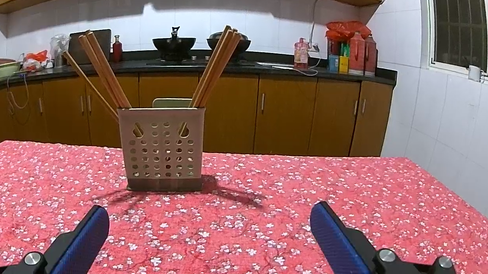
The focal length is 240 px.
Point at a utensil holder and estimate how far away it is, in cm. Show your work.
Location: (163, 159)
Endpoints: (122, 149), (202, 149)
Size in pixels = 202 - 122 = 80 px
Physical size: about 12.6 cm
Distance = focal length * physical size / size in pixels = 240 * 12.6 / 80 = 37.8 cm
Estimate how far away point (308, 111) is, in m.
1.565
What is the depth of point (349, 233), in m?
0.081
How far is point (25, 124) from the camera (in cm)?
149.0
